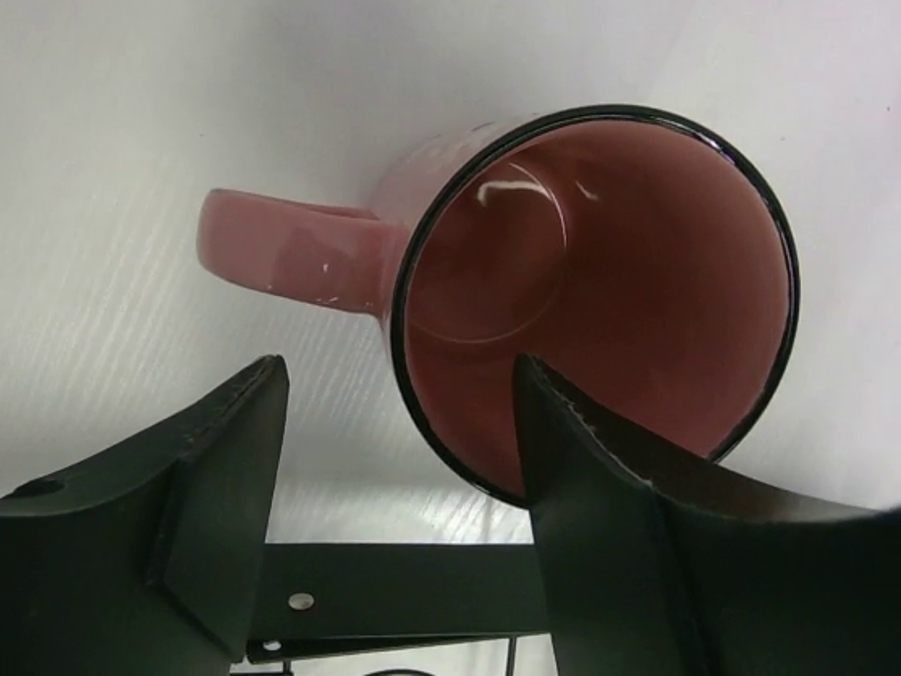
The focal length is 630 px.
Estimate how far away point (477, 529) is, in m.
0.260
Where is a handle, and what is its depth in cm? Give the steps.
Position in the image: (322, 256)
Edge pixels: (199, 237), (386, 265)
Span in the image = sqrt((386 - 199)^2 + (265 - 237)^2) = 189 px
Real span: about 3.9 cm
Distance = focal length * real span / span in the image = 630 * 3.9 / 189 = 13.0 cm
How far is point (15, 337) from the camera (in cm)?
22.3
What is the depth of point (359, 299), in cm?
12.5
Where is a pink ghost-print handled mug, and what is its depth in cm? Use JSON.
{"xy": [605, 241], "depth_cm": 20.6}
